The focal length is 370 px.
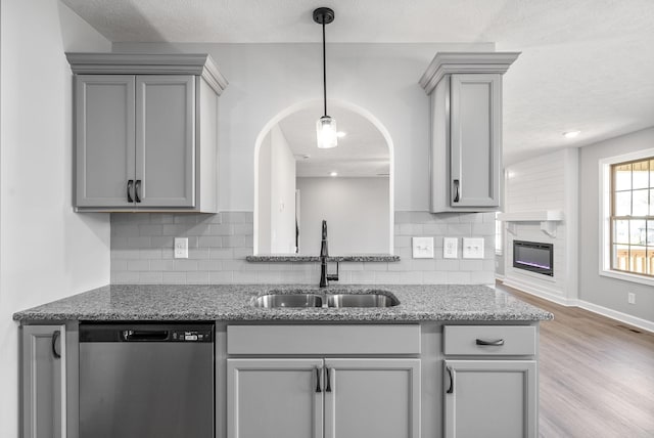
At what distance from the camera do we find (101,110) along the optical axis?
195cm

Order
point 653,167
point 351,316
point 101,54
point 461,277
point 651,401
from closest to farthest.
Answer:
point 351,316
point 101,54
point 461,277
point 651,401
point 653,167

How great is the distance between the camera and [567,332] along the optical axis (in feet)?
14.5

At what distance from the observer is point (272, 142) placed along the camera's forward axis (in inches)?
152

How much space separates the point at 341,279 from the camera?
7.63ft

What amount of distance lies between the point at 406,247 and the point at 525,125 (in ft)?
9.98

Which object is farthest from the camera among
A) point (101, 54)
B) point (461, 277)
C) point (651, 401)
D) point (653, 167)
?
point (653, 167)

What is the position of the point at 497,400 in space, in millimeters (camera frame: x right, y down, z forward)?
(745, 794, 1631)

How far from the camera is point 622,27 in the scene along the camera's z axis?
7.07ft

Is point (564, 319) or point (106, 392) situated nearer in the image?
point (106, 392)

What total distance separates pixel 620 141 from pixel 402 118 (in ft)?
14.2

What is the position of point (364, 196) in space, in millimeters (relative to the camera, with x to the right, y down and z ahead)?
(951, -560, 9500)

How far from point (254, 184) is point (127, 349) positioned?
3.78 ft

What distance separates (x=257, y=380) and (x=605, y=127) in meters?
5.03

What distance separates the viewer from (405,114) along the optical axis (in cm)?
234

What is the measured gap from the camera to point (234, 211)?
7.64 feet

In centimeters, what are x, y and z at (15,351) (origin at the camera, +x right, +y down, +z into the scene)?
(-136, 58, 163)

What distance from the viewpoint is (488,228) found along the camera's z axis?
2320 millimetres

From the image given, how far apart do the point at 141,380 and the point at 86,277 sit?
79cm

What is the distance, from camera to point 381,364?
64.4 inches

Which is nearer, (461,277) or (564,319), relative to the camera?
(461,277)

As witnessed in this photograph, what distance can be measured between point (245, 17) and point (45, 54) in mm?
1001

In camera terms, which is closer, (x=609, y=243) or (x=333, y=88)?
(x=333, y=88)
